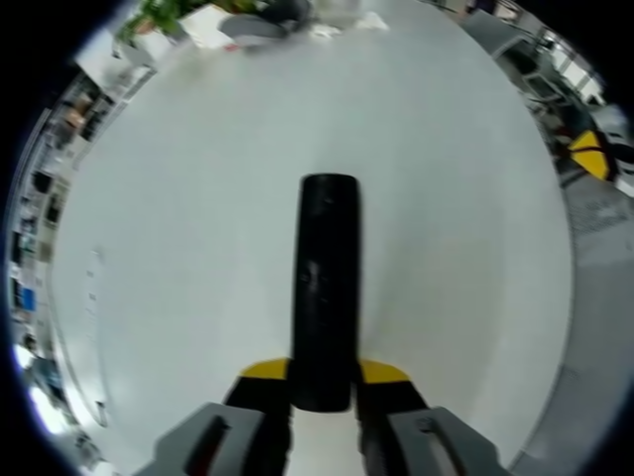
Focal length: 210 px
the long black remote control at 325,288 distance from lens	11.2 cm
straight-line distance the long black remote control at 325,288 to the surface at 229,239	8.1 cm
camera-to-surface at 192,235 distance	14.3 cm
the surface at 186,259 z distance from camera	14.0 cm
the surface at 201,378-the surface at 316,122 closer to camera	The surface at 201,378
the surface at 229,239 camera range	14.0 cm
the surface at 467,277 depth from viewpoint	12.6 cm
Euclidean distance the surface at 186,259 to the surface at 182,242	1.6 cm
